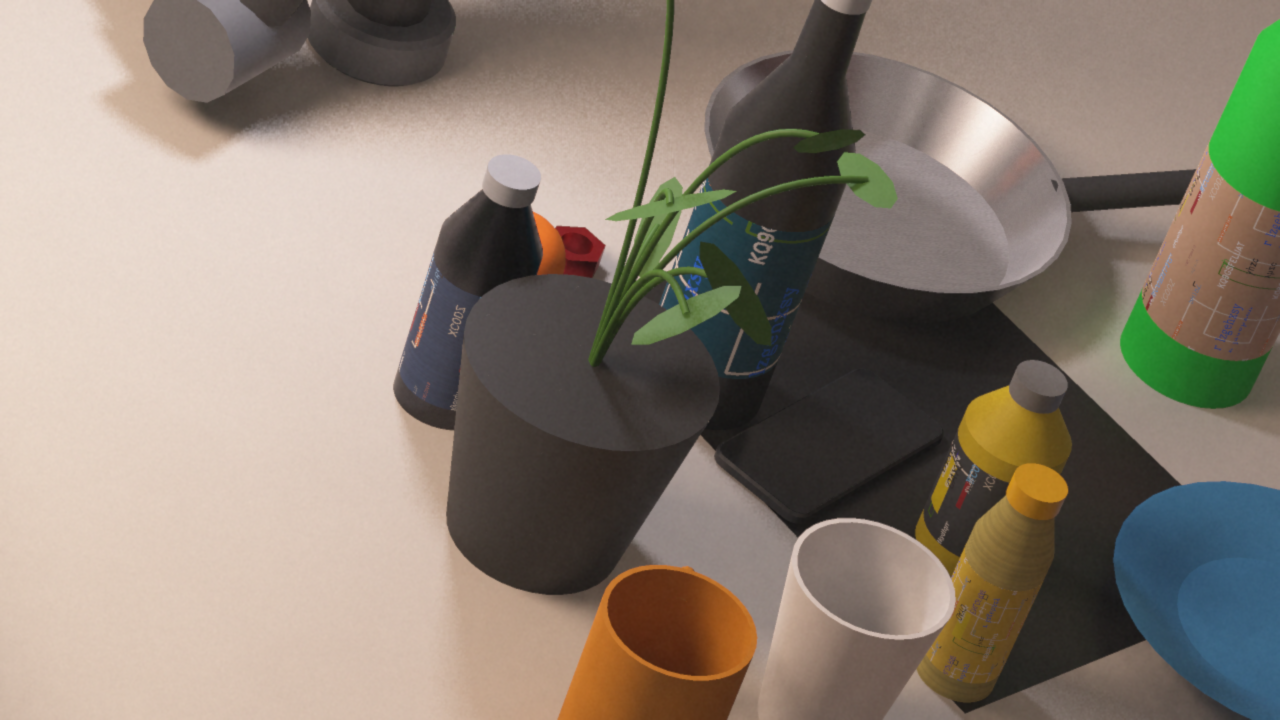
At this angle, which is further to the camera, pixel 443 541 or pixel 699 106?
pixel 699 106

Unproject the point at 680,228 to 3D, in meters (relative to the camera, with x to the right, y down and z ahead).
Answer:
(0.025, -0.081, 2.390)

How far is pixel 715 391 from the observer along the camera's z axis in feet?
6.794

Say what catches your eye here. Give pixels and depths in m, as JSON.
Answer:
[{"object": "bottle", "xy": [996, 586], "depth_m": 2.076}]

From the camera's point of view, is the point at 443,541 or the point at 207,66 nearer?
the point at 443,541

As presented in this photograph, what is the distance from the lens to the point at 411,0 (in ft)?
7.869

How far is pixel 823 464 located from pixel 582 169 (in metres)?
0.283

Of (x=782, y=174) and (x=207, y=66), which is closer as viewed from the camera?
(x=782, y=174)

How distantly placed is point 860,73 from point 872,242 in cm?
14.0

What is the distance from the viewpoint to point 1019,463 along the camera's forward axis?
2153 mm

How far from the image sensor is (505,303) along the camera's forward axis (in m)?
2.079

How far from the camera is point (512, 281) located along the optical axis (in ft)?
6.874

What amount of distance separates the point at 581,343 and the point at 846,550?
0.179 metres

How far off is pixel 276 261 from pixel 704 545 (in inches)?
12.12

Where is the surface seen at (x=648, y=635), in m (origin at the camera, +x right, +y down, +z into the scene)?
(0.004, 0.142, 2.008)

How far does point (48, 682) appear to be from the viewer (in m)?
1.954

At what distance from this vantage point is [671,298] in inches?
87.38

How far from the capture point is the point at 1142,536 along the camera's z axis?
88.72 inches
